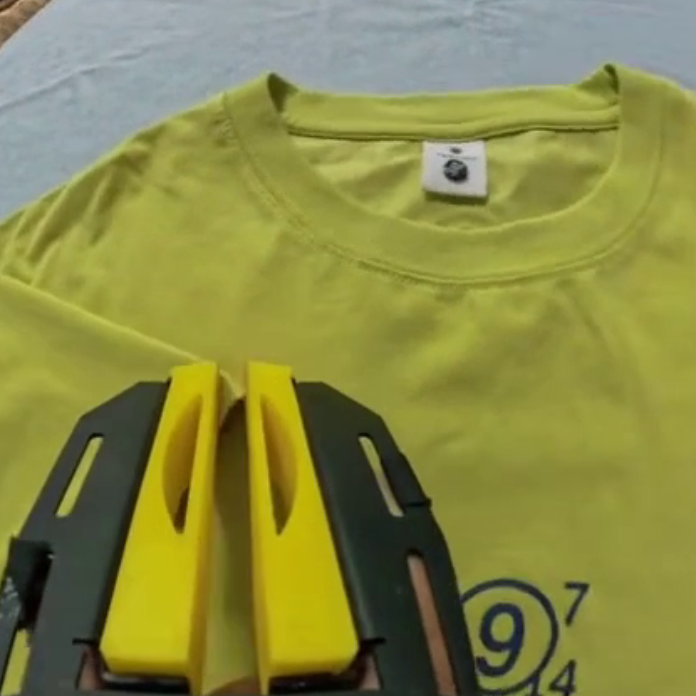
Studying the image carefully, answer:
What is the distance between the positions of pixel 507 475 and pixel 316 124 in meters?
0.251

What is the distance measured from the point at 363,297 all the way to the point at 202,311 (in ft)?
0.310

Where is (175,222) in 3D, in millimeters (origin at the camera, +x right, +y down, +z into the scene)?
(-113, -87, 296)

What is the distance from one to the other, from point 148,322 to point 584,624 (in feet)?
0.956

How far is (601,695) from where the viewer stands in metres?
0.176

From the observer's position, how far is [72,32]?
442mm

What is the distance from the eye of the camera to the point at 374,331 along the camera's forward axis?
0.253 metres

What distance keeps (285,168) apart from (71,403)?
0.206m

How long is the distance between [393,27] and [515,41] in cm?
10.0

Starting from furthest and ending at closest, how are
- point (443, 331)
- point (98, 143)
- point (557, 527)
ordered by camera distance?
1. point (98, 143)
2. point (443, 331)
3. point (557, 527)

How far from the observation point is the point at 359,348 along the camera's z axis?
25.0 centimetres

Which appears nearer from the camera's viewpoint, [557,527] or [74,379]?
[557,527]

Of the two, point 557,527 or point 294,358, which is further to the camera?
point 294,358

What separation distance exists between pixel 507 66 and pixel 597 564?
0.332 m

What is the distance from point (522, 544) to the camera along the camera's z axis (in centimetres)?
20.8

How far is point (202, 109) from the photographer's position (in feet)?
1.046

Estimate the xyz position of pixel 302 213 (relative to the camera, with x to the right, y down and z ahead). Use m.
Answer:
(-0.026, -0.083, 0.285)

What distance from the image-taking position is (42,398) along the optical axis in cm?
25.5

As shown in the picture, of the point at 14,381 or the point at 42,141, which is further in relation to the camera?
the point at 42,141

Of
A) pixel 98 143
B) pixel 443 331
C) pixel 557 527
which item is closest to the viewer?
pixel 557 527

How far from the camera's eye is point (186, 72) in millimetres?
362

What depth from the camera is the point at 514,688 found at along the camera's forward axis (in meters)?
0.183

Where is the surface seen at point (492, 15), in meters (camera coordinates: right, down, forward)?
(0.136, -0.280, 0.346)
